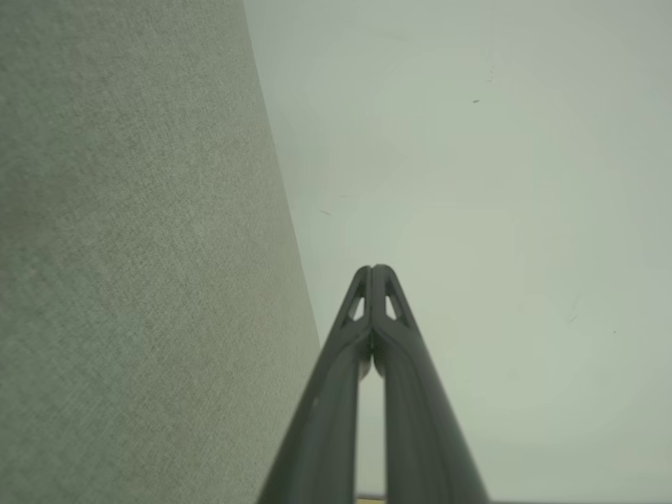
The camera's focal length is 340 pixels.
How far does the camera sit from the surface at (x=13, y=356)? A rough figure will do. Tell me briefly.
Looks like 13 centimetres.

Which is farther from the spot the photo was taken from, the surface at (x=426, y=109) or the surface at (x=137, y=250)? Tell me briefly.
The surface at (x=426, y=109) is the more distant one.

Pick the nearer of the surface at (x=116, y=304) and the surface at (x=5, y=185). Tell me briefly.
Going with the surface at (x=5, y=185).

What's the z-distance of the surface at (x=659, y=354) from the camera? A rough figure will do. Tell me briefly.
Close to 53 centimetres.

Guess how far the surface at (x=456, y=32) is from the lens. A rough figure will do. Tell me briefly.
The surface at (x=456, y=32) sits about 41 centimetres away.

